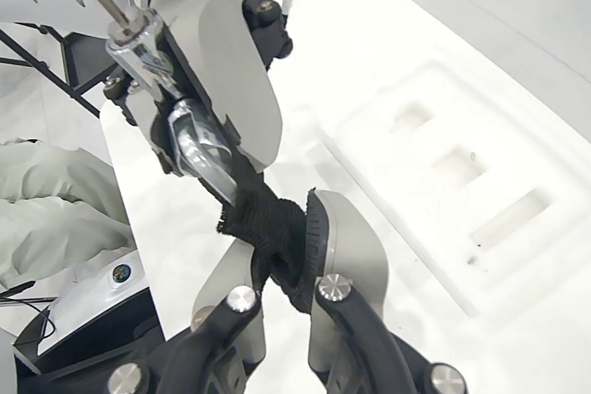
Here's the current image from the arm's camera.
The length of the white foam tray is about thirty-one centimetres.
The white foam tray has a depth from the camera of thirty-three centimetres.
